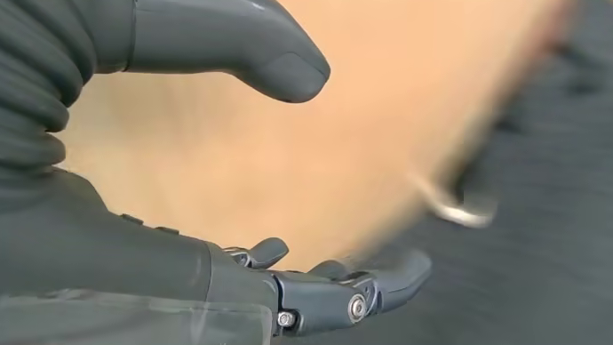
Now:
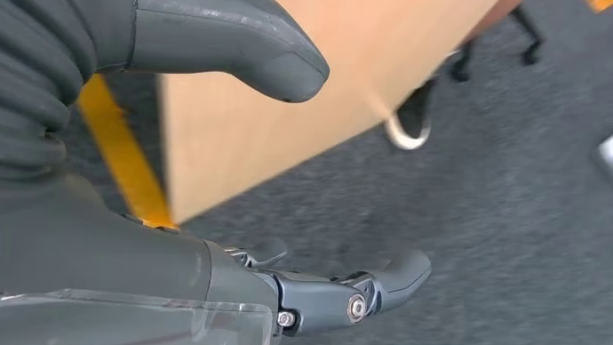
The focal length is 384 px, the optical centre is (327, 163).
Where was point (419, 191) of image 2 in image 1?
[497, 271]
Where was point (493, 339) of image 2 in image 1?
out of view
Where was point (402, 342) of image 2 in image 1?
out of view
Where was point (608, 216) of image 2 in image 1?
out of view
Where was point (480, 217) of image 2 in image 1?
[582, 289]
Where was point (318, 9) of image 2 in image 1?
[300, 124]
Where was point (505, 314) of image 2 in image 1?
out of view
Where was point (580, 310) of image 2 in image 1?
out of view
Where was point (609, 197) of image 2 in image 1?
out of view
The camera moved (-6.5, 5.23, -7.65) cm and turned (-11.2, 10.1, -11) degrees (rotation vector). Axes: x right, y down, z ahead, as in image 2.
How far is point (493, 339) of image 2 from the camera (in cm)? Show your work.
Match in image 1: out of view, so can't triangulate
Depth by eye ~ 103.6 cm
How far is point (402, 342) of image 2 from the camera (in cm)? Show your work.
Match in image 1: out of view, so can't triangulate
Depth by eye ~ 93.5 cm
